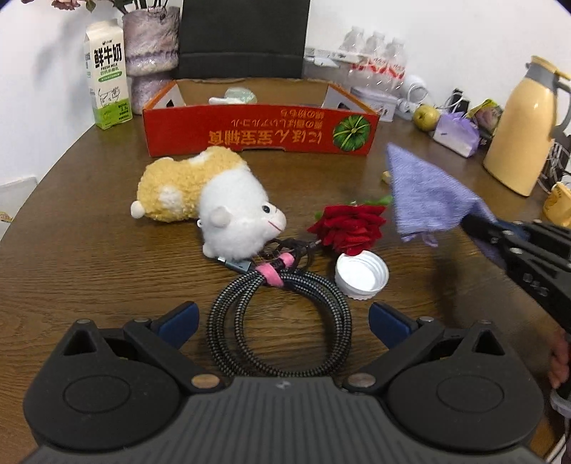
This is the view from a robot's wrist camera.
Q: Along the viewing direction, how far away is the spot at pixel (388, 345) in millimeters?
A: Somewhere near 111 mm.
Q: Along the viewing direction, how far away is the spot at pixel (82, 206) in millimeters?
A: Somewhere near 242 mm.
Q: Along the viewing direction, how far away is the spot at pixel (223, 30) in millimeters?
A: Somewhere near 393 mm.
Q: Along the viewing direction, how far away is the spot at pixel (303, 314) in millimeters?
A: Somewhere near 178 mm.
